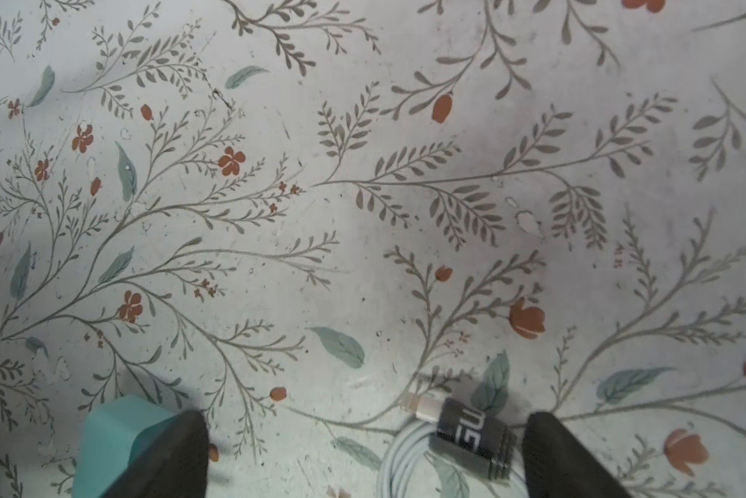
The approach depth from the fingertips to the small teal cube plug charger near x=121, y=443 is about 52 millimeters.
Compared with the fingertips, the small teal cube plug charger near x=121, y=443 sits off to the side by 103 millimeters to the left.
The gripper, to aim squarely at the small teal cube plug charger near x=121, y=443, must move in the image down.
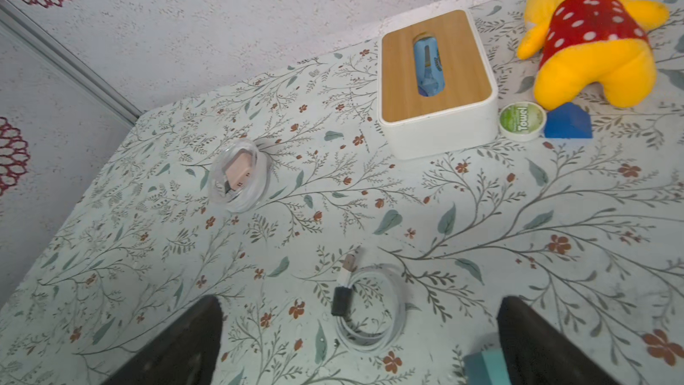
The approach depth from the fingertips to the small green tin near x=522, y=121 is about 227 millimeters.
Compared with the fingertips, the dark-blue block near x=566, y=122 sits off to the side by 204 millimeters to the right.
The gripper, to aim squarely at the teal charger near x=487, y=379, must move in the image down.
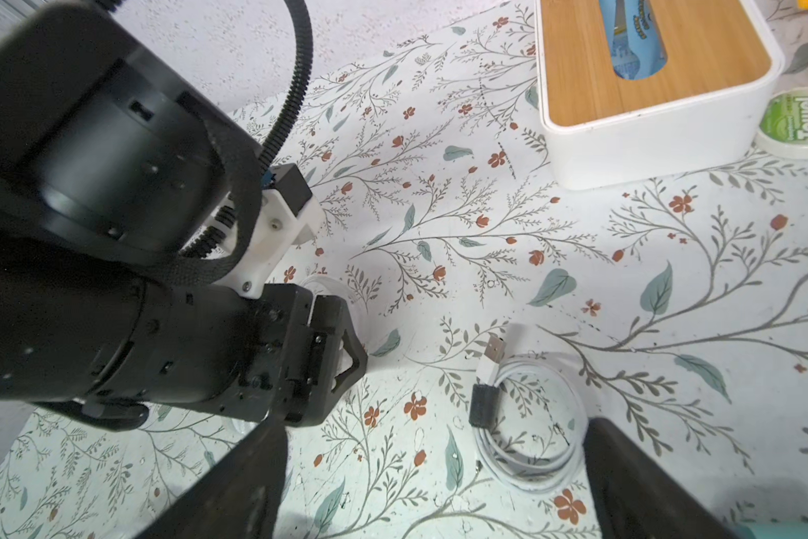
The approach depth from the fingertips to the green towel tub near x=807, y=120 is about 156 millimeters.
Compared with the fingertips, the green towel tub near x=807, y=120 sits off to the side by 222 millimeters to the right.
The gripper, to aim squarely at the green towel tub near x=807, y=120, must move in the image up.
